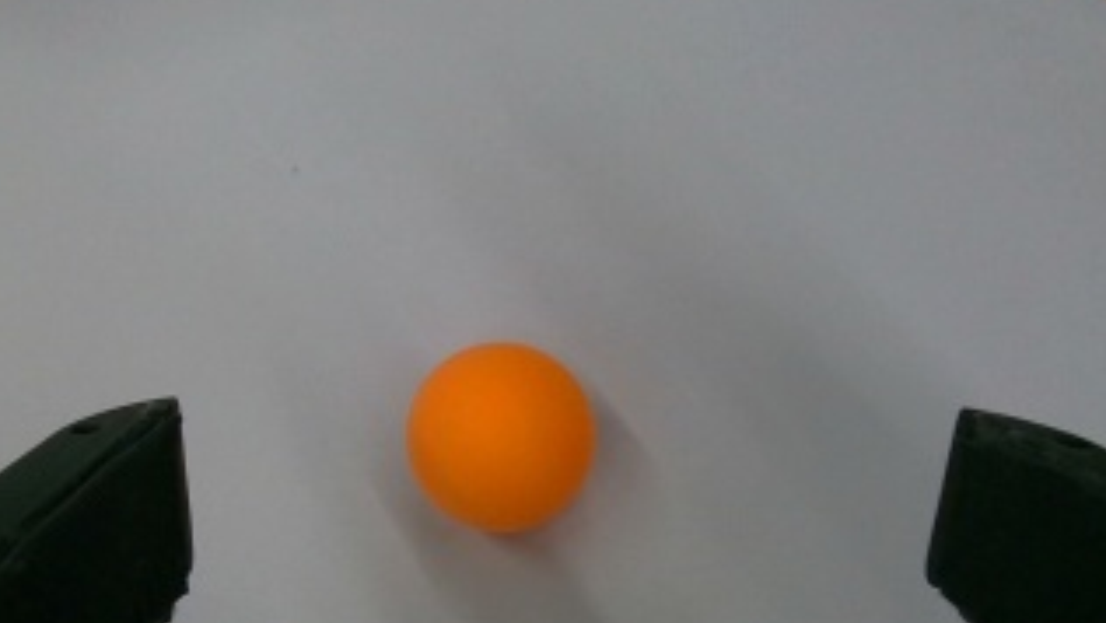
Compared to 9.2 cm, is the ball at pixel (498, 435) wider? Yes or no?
No

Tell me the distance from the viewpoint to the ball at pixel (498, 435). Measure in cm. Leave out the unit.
14.6

